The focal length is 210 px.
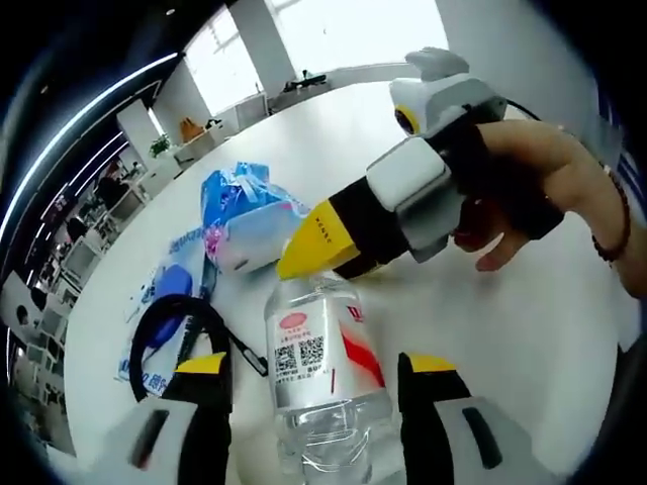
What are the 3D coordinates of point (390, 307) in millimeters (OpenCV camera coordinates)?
(52, 38, 150)

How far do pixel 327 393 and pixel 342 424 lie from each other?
0.051 ft

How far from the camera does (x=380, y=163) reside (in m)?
0.09

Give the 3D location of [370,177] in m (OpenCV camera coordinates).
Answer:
(0.022, -0.035, 0.090)

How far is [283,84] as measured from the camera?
2086 millimetres

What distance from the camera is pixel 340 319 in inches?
3.90

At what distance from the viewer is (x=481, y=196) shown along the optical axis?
0.09 meters

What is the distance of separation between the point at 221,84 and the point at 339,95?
3.36 metres

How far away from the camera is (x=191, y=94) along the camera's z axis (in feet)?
9.59

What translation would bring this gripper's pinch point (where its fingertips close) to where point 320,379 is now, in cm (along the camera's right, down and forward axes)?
(0.3, 0.1, -4.4)

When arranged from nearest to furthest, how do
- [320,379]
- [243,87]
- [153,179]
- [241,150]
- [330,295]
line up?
[320,379] < [330,295] < [241,150] < [153,179] < [243,87]

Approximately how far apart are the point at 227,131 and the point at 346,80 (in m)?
1.86

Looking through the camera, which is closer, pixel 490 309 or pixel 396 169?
pixel 396 169

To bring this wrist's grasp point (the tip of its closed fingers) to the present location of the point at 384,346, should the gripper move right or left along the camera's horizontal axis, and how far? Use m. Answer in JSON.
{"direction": "right", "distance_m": 0.046}

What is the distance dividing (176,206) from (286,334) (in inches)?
20.10

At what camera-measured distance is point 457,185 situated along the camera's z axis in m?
0.08

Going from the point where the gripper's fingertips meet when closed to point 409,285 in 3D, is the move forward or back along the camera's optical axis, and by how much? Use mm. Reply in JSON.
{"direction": "forward", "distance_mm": 32}

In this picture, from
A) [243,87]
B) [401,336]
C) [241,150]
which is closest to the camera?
[401,336]

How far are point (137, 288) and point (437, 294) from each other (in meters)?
0.43

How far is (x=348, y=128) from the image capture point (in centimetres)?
42.5

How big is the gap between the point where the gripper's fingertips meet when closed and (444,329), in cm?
8.8

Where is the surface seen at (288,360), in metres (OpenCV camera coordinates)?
(-0.015, 0.048, 0.090)

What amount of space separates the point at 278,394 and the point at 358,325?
0.168 ft

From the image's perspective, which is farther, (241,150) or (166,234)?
(241,150)

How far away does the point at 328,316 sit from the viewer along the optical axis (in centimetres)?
10.0

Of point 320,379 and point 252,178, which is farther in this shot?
point 252,178

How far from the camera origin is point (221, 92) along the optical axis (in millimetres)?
2745
